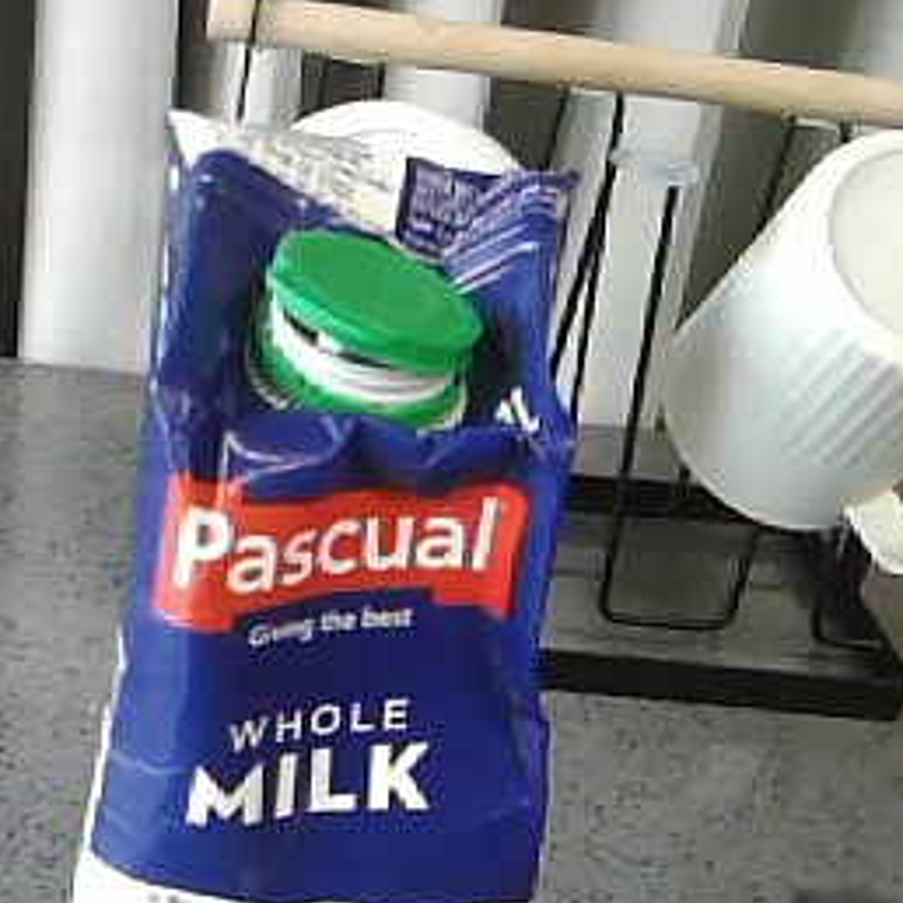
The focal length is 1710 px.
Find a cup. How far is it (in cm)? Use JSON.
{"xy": [883, 316], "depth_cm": 43.6}
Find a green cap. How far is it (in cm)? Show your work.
Location: (355, 288)
Opposite edges: (278, 253), (469, 349)
Apparent size = sqrt((469 - 278)^2 + (349 - 253)^2) = 214 px
Real size: about 2.8 cm
Depth = focal length * real size / apparent size = 1710 * 2.8 / 214 = 22.4 cm
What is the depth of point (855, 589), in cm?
56.0
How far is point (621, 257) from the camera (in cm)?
62.7
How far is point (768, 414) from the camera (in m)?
0.475
